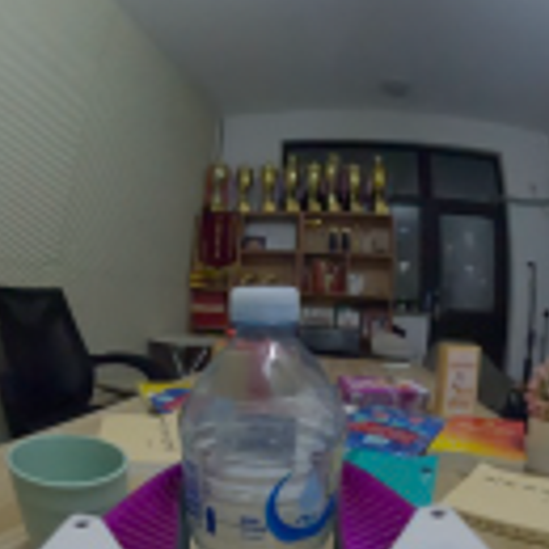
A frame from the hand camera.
Estimate the distance that separates the point at (437,247) and the point at (27,204).
A: 1.9m
B: 3.3m
B
Find the distance between the point at (437,407) and the point at (323,27).
A: 2.6m
B: 1.4m
C: 0.4m
D: 0.7m
A
What's the depth of the point at (323,27) in this frame?
A: 1.1m
B: 2.2m
C: 0.5m
D: 0.3m
B
